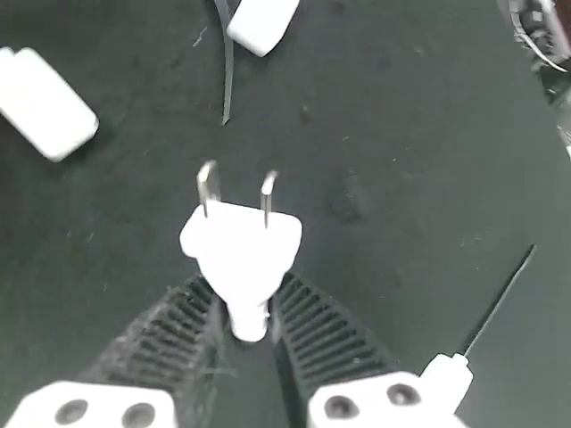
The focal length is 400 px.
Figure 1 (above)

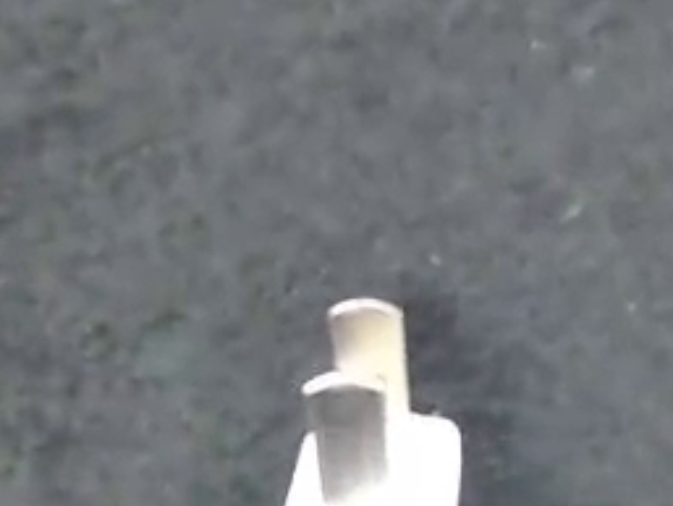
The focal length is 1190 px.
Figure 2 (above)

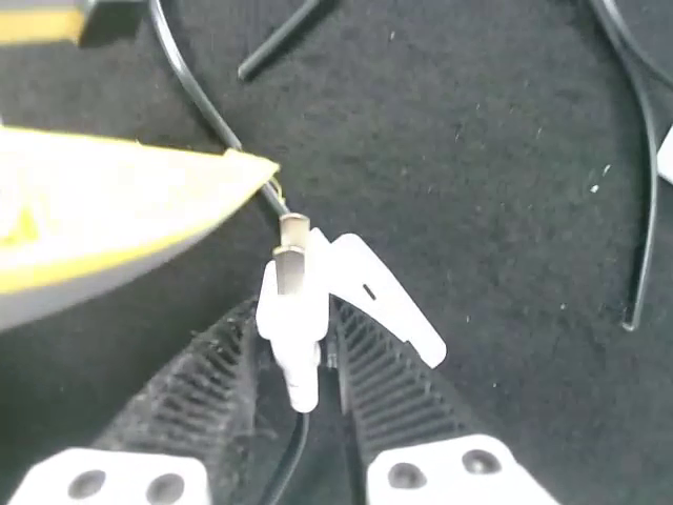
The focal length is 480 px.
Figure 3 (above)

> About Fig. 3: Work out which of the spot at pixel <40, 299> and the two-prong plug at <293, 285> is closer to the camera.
The spot at pixel <40, 299>
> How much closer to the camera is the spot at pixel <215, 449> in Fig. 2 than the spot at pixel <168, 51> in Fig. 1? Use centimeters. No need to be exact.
13 centimetres
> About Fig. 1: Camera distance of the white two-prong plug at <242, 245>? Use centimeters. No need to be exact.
11 centimetres
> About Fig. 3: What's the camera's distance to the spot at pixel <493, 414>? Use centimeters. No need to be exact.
17 centimetres
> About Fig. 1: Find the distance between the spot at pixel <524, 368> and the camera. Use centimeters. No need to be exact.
37 centimetres
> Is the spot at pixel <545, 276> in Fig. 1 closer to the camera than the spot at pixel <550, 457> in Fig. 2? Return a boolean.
False
